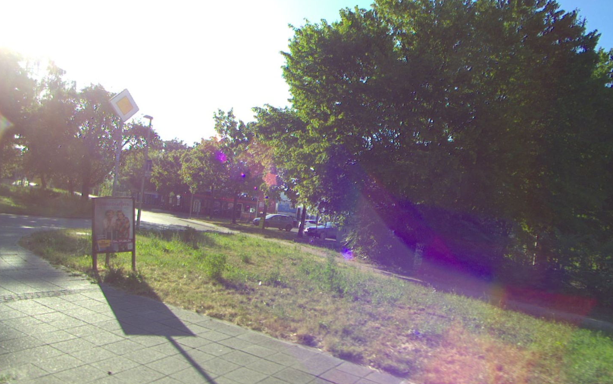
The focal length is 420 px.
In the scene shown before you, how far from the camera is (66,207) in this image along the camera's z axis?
26.2 m

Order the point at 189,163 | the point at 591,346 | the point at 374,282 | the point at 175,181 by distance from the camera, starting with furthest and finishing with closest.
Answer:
the point at 175,181
the point at 189,163
the point at 374,282
the point at 591,346

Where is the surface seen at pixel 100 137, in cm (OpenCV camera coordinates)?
(-1551, -396, 3133)

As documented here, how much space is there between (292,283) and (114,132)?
28.9 m

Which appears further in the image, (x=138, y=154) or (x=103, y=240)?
(x=138, y=154)

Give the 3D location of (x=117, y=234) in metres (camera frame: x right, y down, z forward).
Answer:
(-3.18, 0.68, 6.88)

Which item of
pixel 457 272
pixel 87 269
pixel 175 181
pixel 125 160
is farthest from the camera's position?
pixel 175 181

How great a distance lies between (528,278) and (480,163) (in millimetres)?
5913

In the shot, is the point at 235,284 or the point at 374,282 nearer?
the point at 235,284

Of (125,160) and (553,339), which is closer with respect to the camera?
(553,339)

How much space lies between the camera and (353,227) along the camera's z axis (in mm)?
20298

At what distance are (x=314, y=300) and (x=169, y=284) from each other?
93.0 inches

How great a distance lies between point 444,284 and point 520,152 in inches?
203

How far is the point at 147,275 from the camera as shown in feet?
23.0

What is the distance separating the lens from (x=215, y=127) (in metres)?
38.2

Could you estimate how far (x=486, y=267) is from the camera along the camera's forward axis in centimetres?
1300

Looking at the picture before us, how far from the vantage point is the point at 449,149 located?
14.2 m

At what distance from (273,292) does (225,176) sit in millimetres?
30913

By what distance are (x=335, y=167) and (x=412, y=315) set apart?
754 centimetres

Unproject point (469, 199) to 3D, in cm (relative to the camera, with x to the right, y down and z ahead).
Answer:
(546, 26, 1431)

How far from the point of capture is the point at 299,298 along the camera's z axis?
22.3 ft

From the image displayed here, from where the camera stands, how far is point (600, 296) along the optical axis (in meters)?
10.7

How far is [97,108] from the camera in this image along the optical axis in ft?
107
